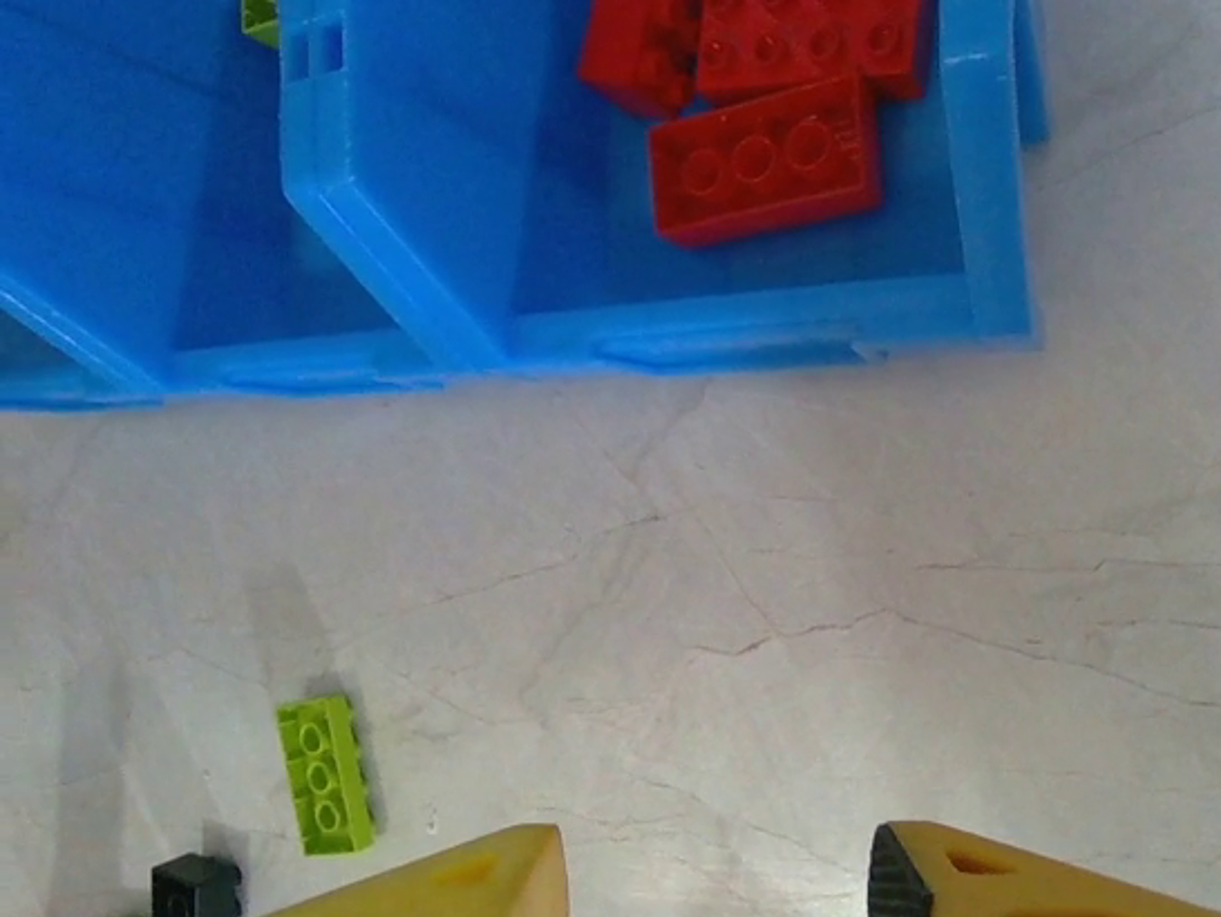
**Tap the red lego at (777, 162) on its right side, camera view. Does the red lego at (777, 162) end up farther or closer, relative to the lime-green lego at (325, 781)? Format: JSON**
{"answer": "closer"}

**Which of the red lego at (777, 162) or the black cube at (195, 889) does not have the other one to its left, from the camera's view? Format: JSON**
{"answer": "the black cube"}

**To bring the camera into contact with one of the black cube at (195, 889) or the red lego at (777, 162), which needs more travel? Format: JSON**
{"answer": "the black cube"}

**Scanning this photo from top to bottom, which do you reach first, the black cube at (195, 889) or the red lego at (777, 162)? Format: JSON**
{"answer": "the red lego"}

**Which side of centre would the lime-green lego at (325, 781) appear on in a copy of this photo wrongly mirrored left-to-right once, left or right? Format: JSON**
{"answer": "right"}

